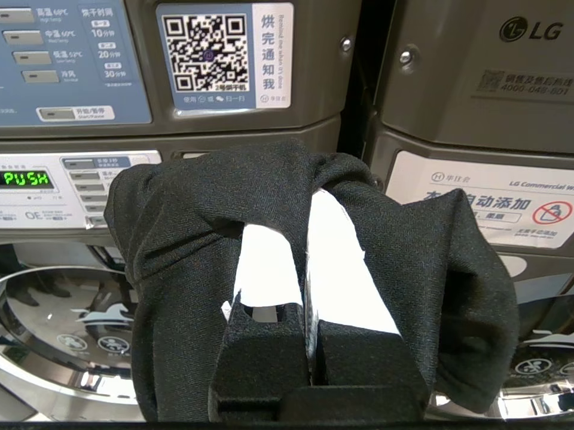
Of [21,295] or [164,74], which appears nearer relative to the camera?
[164,74]

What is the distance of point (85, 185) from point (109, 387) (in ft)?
1.878

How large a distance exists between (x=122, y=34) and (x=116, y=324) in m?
0.493

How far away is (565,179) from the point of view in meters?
0.374

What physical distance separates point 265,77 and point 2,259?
1.411 ft

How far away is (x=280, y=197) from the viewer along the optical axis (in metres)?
0.125

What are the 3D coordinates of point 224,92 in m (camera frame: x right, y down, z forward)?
(-0.053, -0.103, 0.329)

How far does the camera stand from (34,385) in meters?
0.780

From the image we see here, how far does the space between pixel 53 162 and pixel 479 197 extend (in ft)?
1.356

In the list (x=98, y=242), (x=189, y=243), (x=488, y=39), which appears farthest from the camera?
(x=98, y=242)

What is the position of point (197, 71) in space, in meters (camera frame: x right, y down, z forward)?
(-0.072, -0.116, 0.313)

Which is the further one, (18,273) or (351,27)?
(18,273)

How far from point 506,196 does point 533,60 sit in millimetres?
139

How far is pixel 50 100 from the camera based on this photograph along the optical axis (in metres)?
0.310

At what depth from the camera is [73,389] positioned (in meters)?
0.758

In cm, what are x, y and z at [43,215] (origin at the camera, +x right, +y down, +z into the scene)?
(-26.4, 0.0, 40.8)

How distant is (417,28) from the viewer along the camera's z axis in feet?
0.996

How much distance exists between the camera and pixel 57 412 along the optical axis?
2.955ft

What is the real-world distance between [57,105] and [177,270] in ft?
0.852

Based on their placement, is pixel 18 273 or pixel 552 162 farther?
pixel 18 273

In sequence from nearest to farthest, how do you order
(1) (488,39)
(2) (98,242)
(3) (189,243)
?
(3) (189,243)
(1) (488,39)
(2) (98,242)

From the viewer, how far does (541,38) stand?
28.6 cm

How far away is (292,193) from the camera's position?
12.6cm
